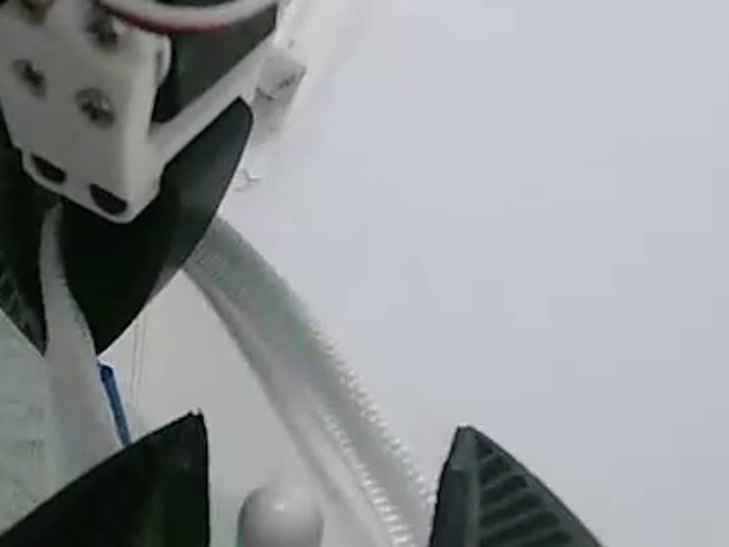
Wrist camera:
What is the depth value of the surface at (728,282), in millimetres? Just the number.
464

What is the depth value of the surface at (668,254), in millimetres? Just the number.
480

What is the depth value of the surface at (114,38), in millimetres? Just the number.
110

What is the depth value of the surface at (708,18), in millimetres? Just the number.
493

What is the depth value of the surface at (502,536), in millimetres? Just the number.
105

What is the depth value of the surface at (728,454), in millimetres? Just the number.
450

